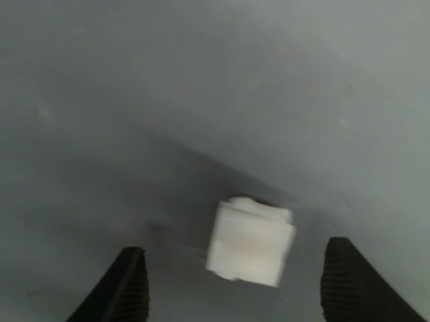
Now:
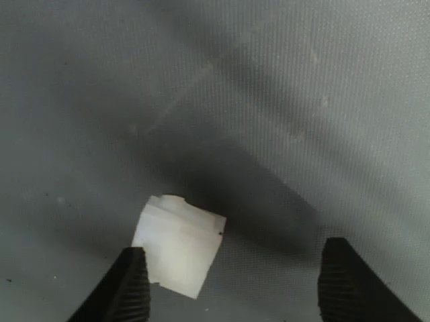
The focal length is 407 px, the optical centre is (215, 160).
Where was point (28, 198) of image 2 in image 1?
[116, 226]
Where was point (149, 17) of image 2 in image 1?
[198, 53]
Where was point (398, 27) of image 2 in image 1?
[403, 17]
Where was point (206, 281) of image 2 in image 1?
[280, 272]
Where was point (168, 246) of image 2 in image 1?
[244, 242]
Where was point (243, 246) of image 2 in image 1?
[307, 233]
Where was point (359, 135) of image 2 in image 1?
[390, 113]
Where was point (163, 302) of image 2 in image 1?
[245, 300]
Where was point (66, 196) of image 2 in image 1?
[148, 217]
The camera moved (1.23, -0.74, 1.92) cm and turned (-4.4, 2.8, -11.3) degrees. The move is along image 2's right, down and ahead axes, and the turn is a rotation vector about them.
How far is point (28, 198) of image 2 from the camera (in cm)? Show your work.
Same point in image 1: (116, 226)
Lens distortion: small
With the camera's turn undone = (116, 226) rotated by (4.4, -2.8, 11.3) degrees = (88, 172)
Shift in x = 88 - 28 = 60 px
Pixels from centre = 88 - 215 = -127 px
Depth = (focal length * move right - pixels from centre * move ahead) / shift = (407 * 1.23 - (-127) * 1.92) / 60 = (500.61 - (-243.84)) / 60 = 744.45 / 60 = 12.4 cm
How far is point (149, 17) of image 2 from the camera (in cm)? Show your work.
Same point in image 1: (198, 53)
Lens distortion: small
With the camera's turn undone = (198, 53) rotated by (4.4, -2.8, 11.3) degrees = (203, 15)
Shift in x = 203 - 149 = 54 px
Pixels from centre = 203 - 215 = -12 px
Depth = (focal length * move right - pixels from centre * move ahead) / shift = (407 * 1.23 - (-12) * 1.92) / 54 = (500.61 - (-23.04)) / 54 = 523.65 / 54 = 9.7 cm
